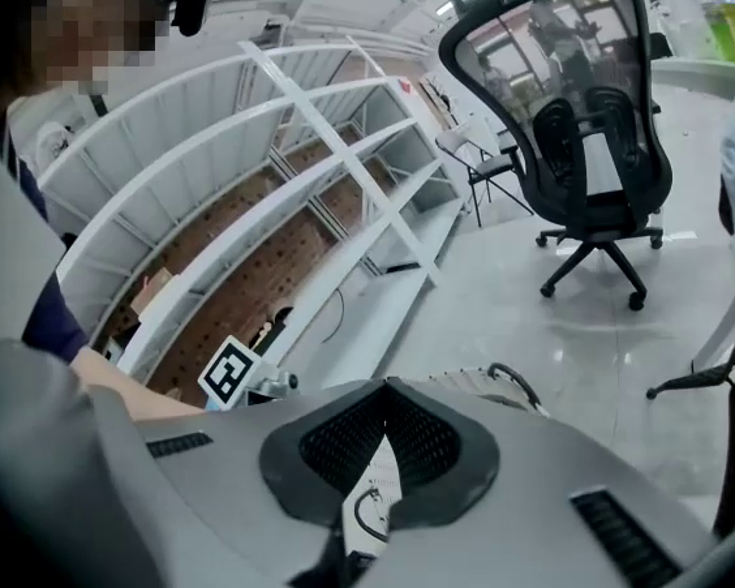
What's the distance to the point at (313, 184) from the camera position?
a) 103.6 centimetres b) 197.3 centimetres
a) 103.6 centimetres
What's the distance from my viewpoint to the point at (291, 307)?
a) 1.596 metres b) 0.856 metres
b) 0.856 metres
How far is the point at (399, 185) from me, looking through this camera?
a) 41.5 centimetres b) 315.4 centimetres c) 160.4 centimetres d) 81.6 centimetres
c) 160.4 centimetres
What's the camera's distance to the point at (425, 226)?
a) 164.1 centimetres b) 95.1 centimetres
a) 164.1 centimetres
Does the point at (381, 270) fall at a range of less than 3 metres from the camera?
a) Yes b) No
a) Yes
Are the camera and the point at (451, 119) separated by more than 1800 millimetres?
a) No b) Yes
b) Yes
